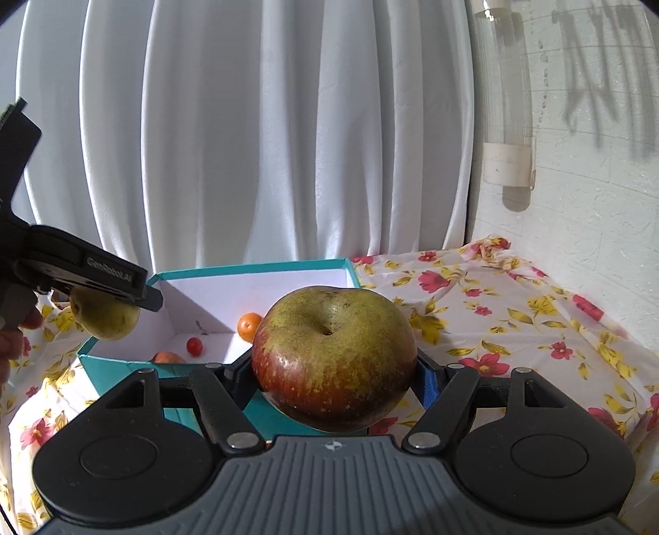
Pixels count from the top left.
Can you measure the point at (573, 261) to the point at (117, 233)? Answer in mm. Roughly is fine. About 874 millimeters.
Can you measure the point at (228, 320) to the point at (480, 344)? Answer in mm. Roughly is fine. About 369 millimeters.
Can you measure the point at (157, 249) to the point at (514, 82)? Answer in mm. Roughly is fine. About 795 millimeters.
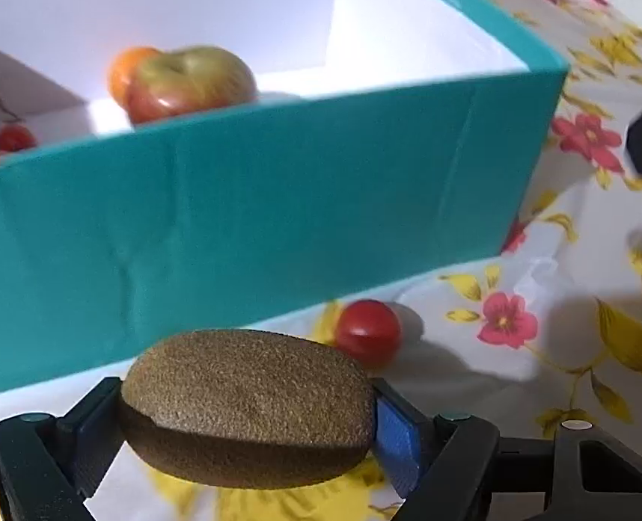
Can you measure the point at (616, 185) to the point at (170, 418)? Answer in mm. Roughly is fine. About 337 millimeters.
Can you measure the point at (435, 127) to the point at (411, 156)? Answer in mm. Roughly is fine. About 13 millimeters.
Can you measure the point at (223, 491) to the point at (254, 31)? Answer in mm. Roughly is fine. About 288 millimeters.
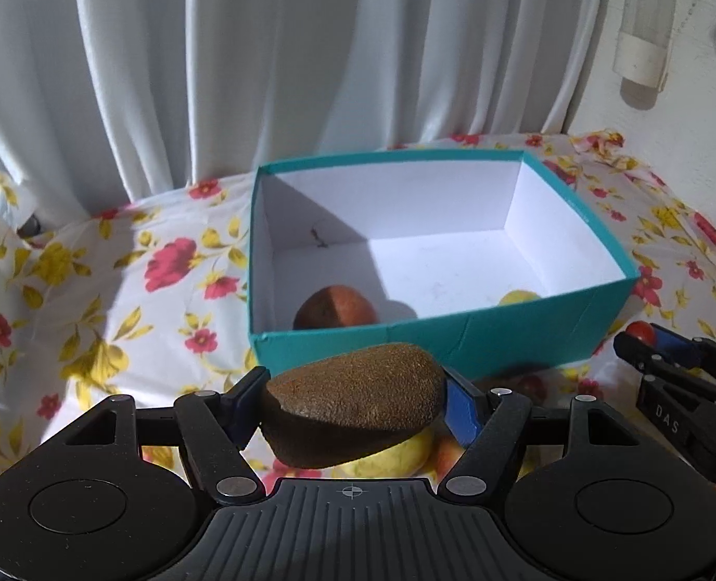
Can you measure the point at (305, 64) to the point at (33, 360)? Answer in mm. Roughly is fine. About 494 millimeters.
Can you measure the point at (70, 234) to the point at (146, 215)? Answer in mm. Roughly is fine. About 114 millimeters.
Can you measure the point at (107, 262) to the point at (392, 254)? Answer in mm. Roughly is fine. About 353 millimeters.
